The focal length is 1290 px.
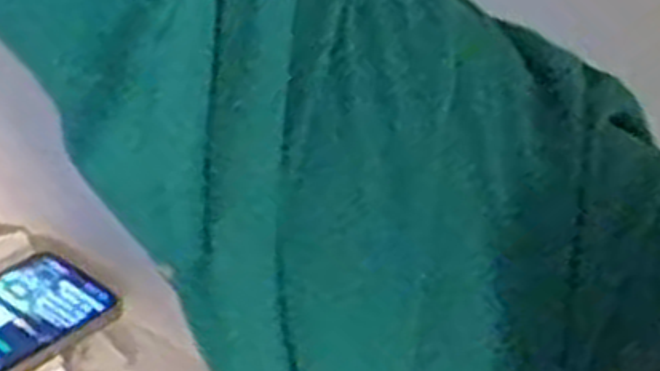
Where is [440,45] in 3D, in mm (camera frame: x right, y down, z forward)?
(24, -30, 281)

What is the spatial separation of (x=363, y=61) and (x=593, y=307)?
0.069 meters

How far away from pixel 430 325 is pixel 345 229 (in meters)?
0.026

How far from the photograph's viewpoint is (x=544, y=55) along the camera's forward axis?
0.297 metres

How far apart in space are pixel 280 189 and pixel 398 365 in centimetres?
4.4

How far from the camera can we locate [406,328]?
0.874ft

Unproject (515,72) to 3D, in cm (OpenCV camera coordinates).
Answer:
(4.1, -2.5, 28.5)

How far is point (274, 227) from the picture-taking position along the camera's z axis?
0.888 ft

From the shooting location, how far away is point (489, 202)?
0.878 feet

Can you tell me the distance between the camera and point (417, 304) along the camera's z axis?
26.6cm

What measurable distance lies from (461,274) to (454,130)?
31 mm

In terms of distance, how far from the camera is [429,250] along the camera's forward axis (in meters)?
0.266

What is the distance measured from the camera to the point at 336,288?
0.269 metres

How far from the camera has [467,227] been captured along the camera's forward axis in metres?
0.266

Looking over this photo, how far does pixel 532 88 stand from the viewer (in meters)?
0.282

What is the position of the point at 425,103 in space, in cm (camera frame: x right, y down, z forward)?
(2.0, -1.7, 27.4)

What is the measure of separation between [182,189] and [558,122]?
8.1 cm

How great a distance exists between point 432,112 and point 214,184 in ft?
0.159
